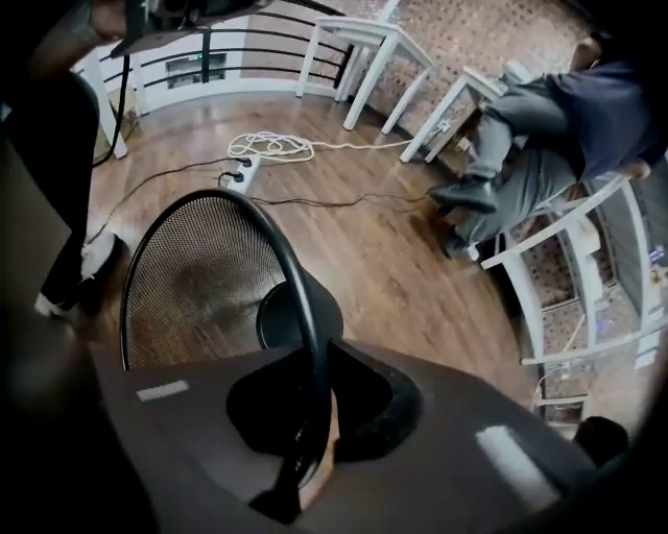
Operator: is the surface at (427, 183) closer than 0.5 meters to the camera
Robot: No
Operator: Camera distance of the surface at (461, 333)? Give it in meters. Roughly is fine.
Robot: 0.49 meters
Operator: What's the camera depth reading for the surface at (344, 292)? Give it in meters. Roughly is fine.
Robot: 0.40 meters
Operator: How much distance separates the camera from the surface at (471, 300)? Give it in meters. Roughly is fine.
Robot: 0.58 meters
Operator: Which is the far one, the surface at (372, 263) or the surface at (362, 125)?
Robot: The surface at (362, 125)
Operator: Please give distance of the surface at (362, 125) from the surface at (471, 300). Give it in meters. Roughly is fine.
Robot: 1.39 meters
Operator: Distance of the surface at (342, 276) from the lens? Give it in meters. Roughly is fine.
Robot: 0.42 meters
